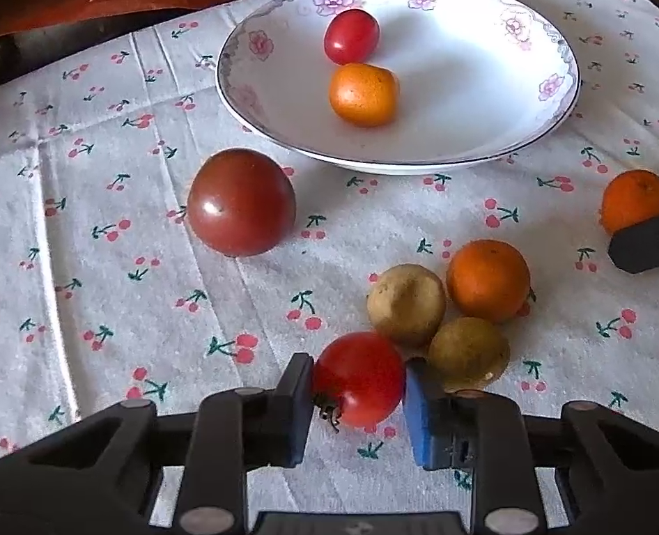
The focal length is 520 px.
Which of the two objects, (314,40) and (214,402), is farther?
(314,40)

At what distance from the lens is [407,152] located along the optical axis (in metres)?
0.232

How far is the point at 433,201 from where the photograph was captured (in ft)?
0.733

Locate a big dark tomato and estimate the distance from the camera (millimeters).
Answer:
[242, 203], 185 millimeters

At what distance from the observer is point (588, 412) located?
0.089m

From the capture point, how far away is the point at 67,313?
0.196 meters

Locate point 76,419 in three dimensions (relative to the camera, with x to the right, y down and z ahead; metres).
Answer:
(-0.092, 0.055, 0.167)

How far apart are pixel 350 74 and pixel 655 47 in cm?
23.6

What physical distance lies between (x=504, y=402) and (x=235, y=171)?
0.129 metres

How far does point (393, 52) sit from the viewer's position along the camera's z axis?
0.927 feet

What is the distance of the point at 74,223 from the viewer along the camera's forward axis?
227mm

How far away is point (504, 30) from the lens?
10.68 inches

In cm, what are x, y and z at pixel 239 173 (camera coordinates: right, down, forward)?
(-3.3, -3.4, 18.7)

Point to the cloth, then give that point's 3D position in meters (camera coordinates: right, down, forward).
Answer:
(7, 251), at (-0.157, -0.006, 0.217)

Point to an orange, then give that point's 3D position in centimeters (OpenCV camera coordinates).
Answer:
(489, 281), at (5.4, 0.5, 17.1)

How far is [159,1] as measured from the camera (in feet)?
1.011

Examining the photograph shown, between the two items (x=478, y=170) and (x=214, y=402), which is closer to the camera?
(x=214, y=402)

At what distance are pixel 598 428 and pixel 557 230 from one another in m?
0.143

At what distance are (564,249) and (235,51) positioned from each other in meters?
0.190

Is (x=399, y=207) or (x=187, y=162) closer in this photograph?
(x=399, y=207)
